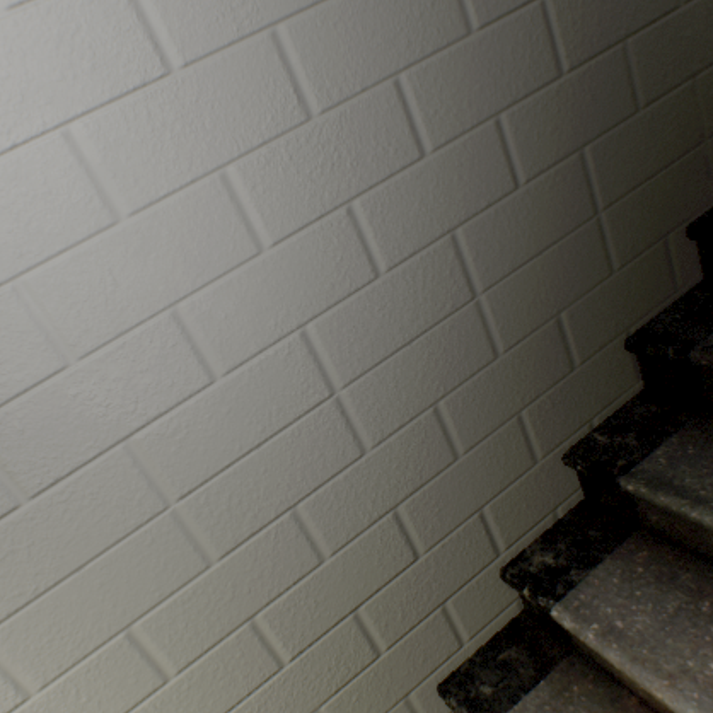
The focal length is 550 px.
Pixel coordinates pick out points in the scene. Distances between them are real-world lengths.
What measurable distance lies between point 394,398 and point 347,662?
2.15 ft

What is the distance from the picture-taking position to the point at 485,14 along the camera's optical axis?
1.15 m

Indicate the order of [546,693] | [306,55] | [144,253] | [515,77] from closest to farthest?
[144,253]
[306,55]
[515,77]
[546,693]

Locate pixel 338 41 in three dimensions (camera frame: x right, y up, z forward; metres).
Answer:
(-0.04, 0.58, 1.01)

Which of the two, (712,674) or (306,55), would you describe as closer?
(306,55)

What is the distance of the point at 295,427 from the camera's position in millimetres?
1122

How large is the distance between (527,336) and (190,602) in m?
0.98

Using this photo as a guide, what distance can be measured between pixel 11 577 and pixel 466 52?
1.33m

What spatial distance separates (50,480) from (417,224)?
0.87 metres

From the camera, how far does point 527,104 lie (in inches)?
49.2

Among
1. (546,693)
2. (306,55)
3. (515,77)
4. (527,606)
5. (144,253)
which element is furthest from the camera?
(527,606)

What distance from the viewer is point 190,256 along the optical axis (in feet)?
3.12

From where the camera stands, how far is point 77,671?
3.25ft

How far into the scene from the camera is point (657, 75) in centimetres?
142

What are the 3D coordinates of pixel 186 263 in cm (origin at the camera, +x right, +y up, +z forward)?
(-31, 17, 95)

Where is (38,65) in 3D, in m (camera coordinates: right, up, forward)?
(-0.49, 0.45, 0.78)

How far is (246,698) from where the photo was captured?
1.19 metres

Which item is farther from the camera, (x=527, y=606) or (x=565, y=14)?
(x=527, y=606)

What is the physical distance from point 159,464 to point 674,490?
3.66ft

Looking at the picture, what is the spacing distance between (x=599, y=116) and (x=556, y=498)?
97 cm

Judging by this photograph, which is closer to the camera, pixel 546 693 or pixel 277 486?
pixel 277 486

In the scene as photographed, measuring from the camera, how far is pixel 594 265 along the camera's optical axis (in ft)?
4.75

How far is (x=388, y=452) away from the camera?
1.25 m
